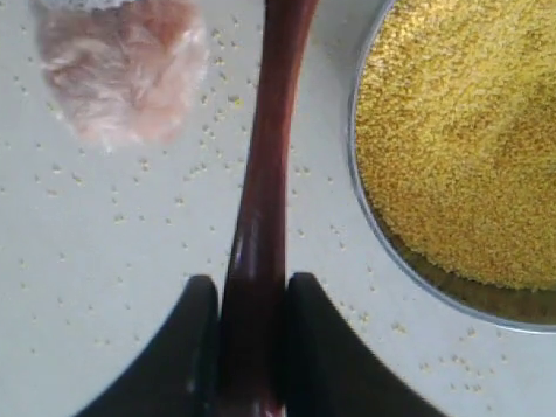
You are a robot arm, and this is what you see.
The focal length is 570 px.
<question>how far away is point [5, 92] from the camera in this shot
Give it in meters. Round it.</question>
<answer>0.24 m.</answer>
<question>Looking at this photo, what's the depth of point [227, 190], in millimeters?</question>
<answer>254 mm.</answer>
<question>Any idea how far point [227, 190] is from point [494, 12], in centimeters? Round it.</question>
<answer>13 cm.</answer>
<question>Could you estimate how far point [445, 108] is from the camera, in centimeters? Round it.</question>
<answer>20 cm.</answer>
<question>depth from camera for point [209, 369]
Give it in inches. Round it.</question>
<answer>4 in.</answer>
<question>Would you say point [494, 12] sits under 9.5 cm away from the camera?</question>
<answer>No.</answer>
